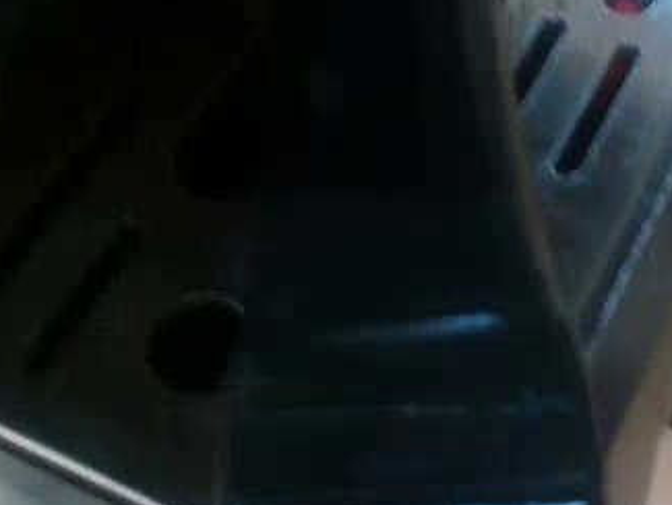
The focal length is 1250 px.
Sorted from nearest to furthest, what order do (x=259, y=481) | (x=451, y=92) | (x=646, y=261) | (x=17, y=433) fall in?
(x=259, y=481), (x=451, y=92), (x=17, y=433), (x=646, y=261)

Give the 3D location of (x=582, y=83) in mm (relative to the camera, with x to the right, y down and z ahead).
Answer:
(48, -33, 246)

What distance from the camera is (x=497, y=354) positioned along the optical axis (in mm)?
88

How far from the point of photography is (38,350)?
0.690 ft

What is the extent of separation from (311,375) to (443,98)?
0.097 feet

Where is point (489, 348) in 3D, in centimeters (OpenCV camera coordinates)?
(1.1, 0.7, 8.8)

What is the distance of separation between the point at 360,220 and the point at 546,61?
162mm

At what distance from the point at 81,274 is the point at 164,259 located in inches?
0.57

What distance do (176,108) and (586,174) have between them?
0.08 m

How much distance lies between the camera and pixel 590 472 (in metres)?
0.08

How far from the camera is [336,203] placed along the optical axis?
0.10 meters

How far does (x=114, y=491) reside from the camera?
0.641 feet

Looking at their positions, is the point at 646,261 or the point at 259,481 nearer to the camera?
the point at 259,481

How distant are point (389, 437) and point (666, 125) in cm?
17.1

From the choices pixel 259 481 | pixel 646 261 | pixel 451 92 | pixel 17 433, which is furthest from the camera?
pixel 646 261

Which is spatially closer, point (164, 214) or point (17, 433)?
point (17, 433)

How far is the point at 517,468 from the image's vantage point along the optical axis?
0.08 metres

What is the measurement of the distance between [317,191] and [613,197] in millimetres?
140

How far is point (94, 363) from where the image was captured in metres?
0.21

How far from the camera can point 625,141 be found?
23.8 centimetres

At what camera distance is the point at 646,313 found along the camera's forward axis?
0.722ft

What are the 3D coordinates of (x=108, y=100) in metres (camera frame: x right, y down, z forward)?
(-0.043, -0.029, 0.243)

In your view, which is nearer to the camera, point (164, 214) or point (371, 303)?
point (371, 303)
